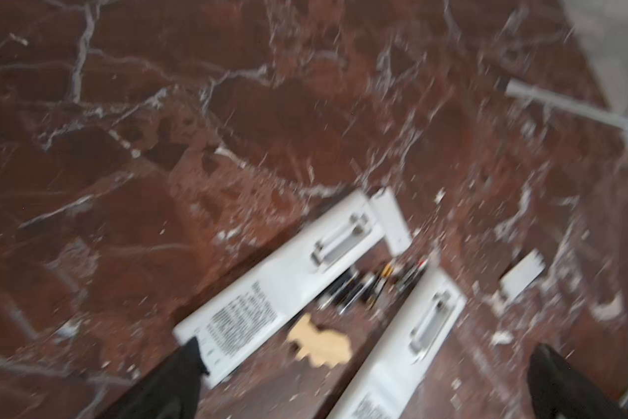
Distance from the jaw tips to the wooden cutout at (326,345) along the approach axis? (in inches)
The axial distance from the jaws to the wooden cutout at (326,345) is 5.2 in.
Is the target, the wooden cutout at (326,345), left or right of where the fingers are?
The wooden cutout at (326,345) lies to the gripper's left.
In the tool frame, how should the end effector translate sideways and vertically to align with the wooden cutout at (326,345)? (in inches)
Aligning the claw with the wooden cutout at (326,345) in the tool frame takes 1.1 in left and 6.3 in down.
